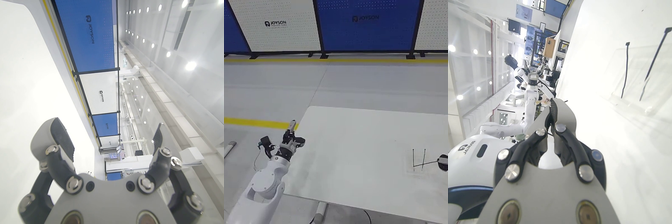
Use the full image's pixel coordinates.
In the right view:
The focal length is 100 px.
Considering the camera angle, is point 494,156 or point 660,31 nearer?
point 660,31

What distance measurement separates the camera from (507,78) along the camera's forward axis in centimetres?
587.7

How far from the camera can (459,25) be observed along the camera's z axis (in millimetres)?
2673

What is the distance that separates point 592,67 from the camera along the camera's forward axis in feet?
1.096

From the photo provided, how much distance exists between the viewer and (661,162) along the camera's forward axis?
0.425ft

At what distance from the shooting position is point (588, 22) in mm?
407

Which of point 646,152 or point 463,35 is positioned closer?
point 646,152

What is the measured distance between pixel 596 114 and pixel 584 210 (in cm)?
25.3

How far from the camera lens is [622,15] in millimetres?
219

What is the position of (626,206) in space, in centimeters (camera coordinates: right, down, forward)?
(10.7, 15.0, 16.5)

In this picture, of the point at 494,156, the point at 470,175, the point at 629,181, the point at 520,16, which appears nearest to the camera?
the point at 629,181

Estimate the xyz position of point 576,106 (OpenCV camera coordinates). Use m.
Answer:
(0.074, -0.026, 0.425)

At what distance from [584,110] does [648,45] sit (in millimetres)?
230

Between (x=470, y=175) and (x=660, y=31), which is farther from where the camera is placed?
(x=470, y=175)

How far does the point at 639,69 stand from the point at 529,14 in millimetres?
5535

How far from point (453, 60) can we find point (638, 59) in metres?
4.607

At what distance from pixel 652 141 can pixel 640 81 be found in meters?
0.100

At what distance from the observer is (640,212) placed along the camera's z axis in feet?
0.473

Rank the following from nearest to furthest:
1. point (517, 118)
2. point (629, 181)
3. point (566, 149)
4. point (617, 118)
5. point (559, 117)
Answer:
point (566, 149) → point (559, 117) → point (629, 181) → point (617, 118) → point (517, 118)

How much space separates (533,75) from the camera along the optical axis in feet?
1.993

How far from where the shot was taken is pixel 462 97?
3.413 metres

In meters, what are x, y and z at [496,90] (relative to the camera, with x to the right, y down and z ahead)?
(-3.525, -1.188, 5.083)

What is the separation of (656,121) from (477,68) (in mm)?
5386
